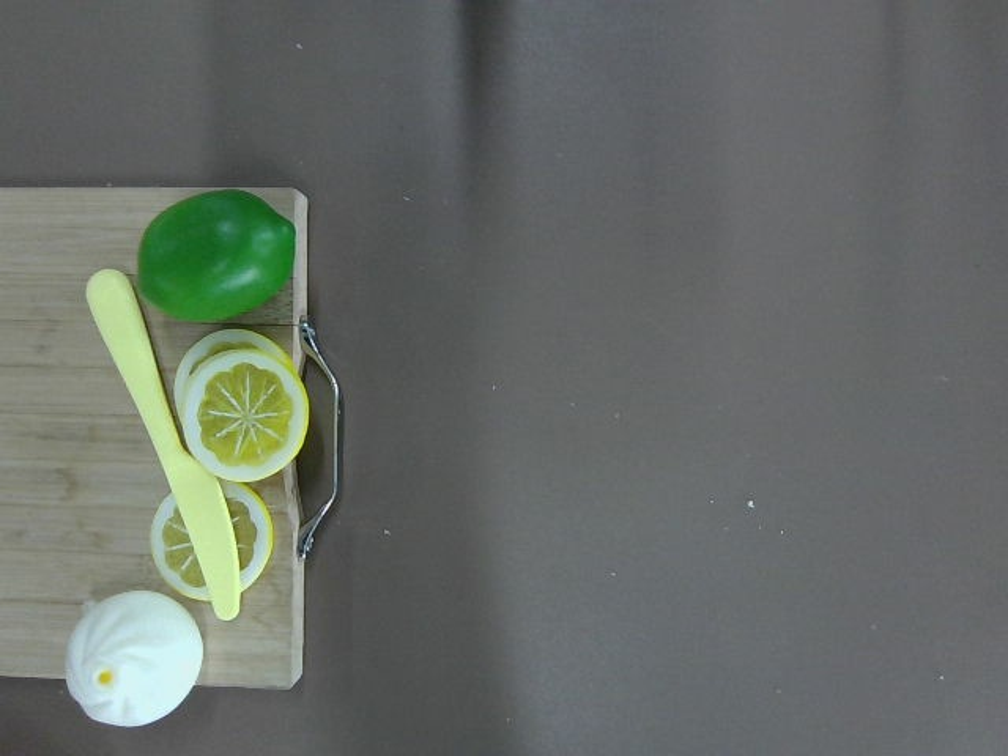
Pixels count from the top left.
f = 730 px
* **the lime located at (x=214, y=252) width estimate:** 6 cm
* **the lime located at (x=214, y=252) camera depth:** 30 cm
